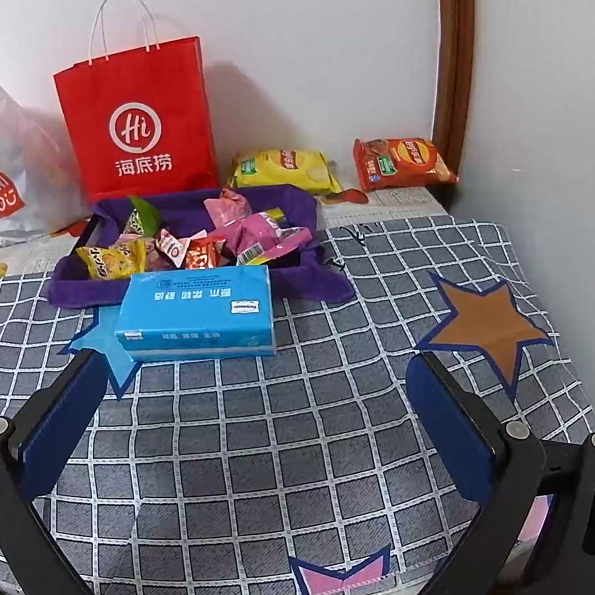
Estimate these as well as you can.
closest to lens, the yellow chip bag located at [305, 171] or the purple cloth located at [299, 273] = The purple cloth.
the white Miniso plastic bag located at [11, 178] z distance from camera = 18.2 inches.
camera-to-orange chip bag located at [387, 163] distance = 23.3 inches.
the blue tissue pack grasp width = 3.6 inches.
